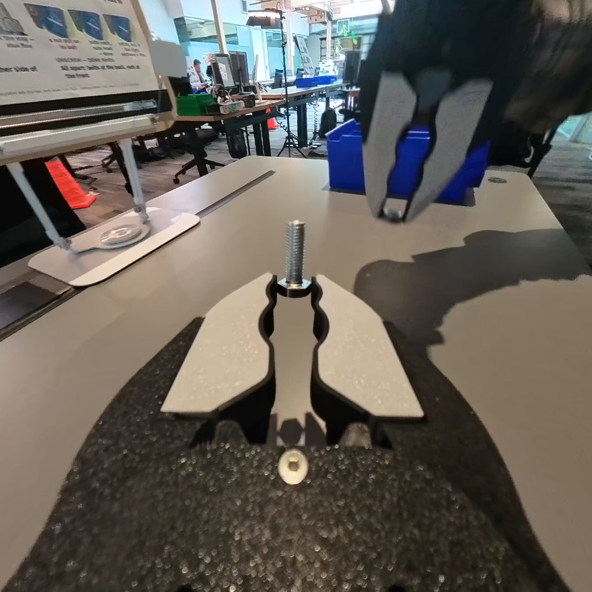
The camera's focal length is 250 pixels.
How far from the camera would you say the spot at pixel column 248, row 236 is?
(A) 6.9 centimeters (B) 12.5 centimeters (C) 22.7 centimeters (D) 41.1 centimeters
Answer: (D) 41.1 centimeters
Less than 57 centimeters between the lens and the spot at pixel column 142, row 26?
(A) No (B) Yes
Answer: (B) Yes
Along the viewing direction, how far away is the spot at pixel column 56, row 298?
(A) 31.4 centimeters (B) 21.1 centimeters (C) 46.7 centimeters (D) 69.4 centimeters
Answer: (A) 31.4 centimeters
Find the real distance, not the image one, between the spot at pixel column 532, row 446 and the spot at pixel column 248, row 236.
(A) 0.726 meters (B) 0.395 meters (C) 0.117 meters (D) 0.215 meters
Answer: (B) 0.395 meters
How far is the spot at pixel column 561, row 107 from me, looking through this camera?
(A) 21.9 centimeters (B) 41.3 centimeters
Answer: (A) 21.9 centimeters
